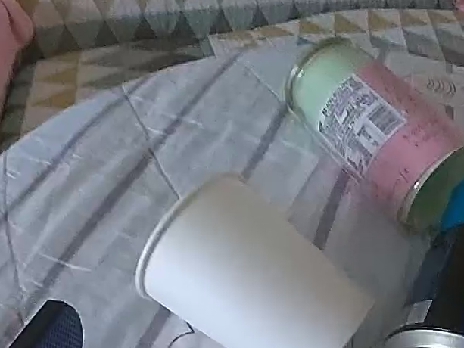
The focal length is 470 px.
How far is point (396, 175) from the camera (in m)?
0.24
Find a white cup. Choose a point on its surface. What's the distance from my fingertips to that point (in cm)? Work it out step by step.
Where the fingertips would meet: pixel (269, 291), depth ≈ 13.1 cm
White cup: pixel (250, 277), depth ≈ 17.8 cm
Ahead = object depth - fingertip depth = 17.8 - 13.1 = 4.7 cm
Right of the fingertips ≈ -0.7 cm
Down from the fingertips ≈ 0.7 cm
Total distance = sqrt(ahead^2 + right^2 + down^2) = sqrt(4.7^2 + (-0.7)^2 + 0.7^2) = 4.8 cm
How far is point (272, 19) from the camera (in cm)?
127.1
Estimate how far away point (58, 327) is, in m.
0.09
